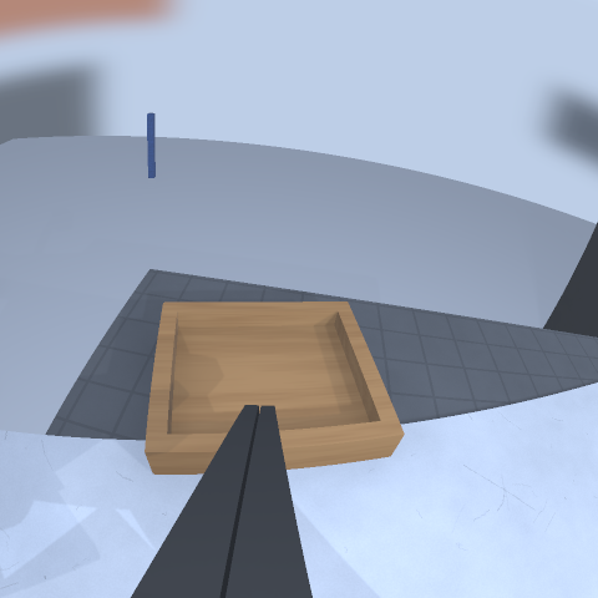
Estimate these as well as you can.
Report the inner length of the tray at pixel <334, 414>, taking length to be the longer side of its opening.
9 cm.
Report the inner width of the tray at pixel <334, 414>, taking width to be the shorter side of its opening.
8 cm.
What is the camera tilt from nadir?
54 deg.
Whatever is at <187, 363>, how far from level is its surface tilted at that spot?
0 deg.
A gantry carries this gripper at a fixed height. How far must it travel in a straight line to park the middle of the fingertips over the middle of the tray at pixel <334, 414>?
4 cm.
